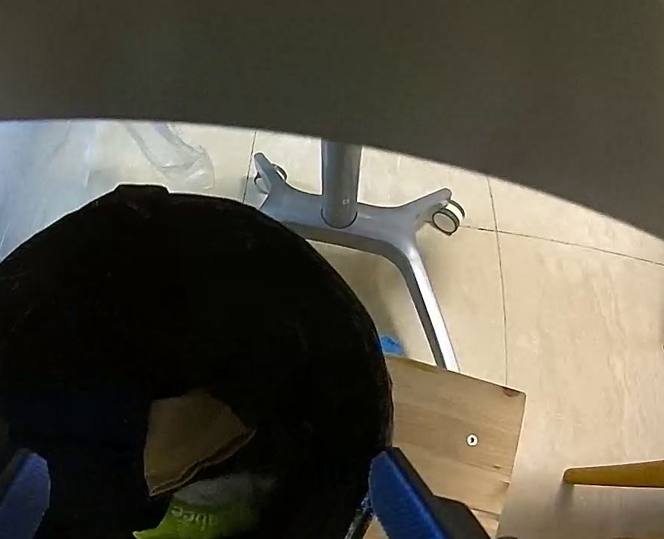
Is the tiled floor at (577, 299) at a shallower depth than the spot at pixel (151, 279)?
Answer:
nope
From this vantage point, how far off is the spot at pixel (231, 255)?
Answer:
241 millimeters
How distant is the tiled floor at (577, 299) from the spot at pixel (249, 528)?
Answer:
924 millimeters
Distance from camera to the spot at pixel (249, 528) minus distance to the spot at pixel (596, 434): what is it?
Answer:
-534 millimeters
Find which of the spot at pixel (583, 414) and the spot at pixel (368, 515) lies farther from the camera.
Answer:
the spot at pixel (583, 414)
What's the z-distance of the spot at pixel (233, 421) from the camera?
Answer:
329 millimeters
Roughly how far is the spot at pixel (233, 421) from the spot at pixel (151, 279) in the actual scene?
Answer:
132 millimeters
